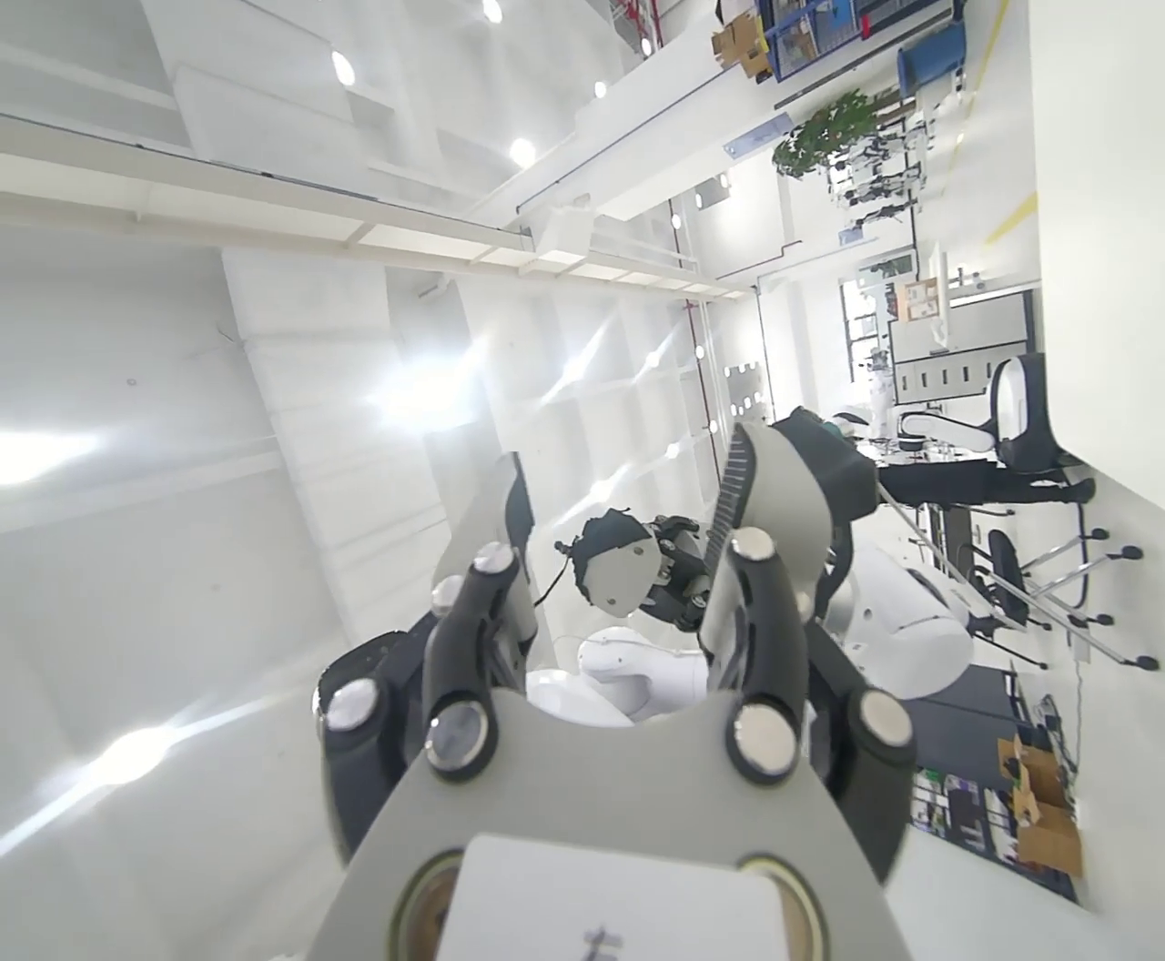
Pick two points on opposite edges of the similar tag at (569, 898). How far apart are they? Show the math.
Physical size ≈ 3.9 cm
Opposite edges: (453, 898), (783, 898)
Size in pixels = 783 − 453 = 330 px
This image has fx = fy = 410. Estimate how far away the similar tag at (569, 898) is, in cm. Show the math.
Distance = focal length × physical size ÷ size in pixels = 410 × 3.9 ÷ 330 = 4.8 cm
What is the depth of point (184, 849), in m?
3.556
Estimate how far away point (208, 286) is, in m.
4.070
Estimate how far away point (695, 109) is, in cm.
404.8
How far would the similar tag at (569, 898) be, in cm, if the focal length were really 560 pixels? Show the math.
Distance = focal length × physical size ÷ size in pixels = 560 × 3.9 ÷ 330 = 6.6 cm
